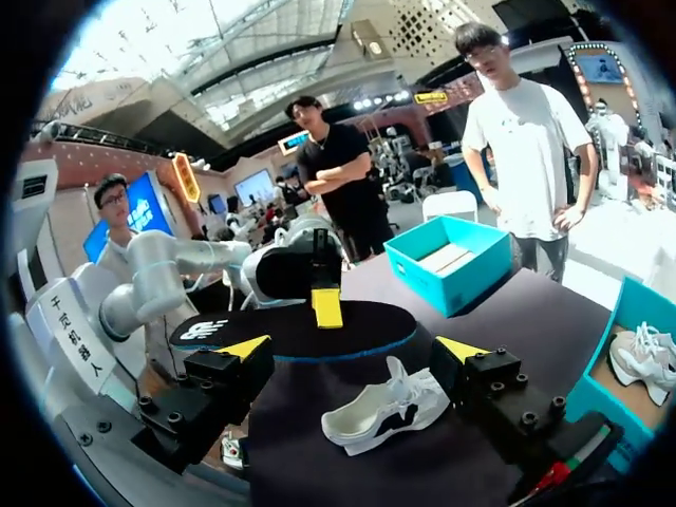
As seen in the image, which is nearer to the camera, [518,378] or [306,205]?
[518,378]

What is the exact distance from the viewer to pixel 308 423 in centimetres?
42.5

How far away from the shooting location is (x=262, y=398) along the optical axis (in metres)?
0.531

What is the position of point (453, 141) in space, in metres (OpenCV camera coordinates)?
(2.612, -3.074, 4.737)

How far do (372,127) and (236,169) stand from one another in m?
4.271

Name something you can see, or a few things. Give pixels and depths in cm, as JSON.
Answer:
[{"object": "insole", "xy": [306, 327], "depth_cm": 18.5}]

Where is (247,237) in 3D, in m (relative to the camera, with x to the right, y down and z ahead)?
(-1.508, -0.327, 2.943)

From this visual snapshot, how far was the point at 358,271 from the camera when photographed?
3.429 ft

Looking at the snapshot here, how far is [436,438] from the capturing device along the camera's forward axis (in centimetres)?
29.8

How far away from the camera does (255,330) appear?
0.592 ft

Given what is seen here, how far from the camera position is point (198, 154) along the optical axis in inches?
189.57

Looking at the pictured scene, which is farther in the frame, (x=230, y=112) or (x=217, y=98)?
(x=230, y=112)

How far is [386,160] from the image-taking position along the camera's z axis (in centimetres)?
468.2

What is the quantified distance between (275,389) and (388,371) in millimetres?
344

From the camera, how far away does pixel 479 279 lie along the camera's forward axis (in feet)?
1.860

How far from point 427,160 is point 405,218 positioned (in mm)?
1186

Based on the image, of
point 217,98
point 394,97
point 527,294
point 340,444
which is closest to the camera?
point 340,444

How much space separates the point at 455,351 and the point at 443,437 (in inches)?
15.06
